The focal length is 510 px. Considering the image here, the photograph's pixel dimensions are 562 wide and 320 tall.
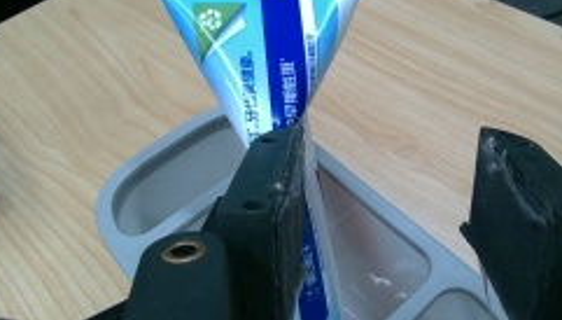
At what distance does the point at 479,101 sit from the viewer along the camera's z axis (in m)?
0.34

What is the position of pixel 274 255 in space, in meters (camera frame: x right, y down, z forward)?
(-0.001, 0.014, 0.076)

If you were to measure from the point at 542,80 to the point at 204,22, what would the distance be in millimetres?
284

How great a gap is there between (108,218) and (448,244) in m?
0.18

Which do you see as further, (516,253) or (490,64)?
(490,64)

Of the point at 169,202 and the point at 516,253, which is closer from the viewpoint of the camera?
the point at 516,253

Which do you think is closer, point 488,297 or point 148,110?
point 488,297

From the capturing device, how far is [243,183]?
85 millimetres

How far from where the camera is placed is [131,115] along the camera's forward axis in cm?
38.3

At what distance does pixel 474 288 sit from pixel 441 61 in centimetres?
25.8

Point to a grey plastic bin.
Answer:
(145, 190)

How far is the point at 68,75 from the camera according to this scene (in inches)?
16.71

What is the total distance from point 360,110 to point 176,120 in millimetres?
131

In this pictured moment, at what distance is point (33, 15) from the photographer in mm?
490

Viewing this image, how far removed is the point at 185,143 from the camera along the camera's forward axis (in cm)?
20.6

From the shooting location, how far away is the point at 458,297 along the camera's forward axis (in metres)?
0.15

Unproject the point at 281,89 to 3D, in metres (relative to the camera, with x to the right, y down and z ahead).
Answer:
(0.000, -0.019, 0.139)

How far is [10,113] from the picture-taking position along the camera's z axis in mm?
408
